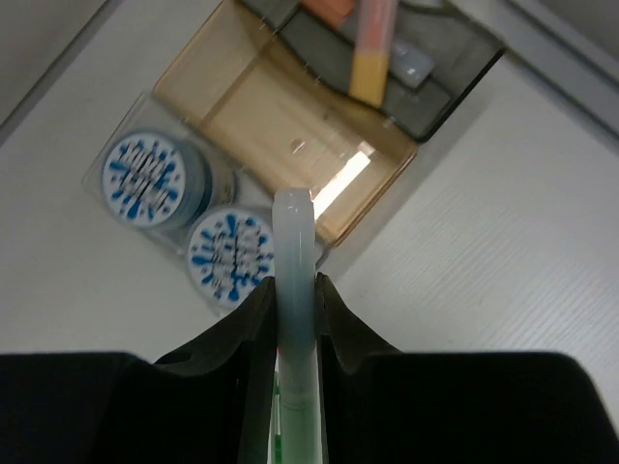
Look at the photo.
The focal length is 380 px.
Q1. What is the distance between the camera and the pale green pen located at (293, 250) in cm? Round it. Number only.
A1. 12

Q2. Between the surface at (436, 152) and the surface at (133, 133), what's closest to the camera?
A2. surface at (133, 133)

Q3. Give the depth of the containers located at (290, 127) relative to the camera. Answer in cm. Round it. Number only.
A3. 30

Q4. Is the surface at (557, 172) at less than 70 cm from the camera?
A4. Yes

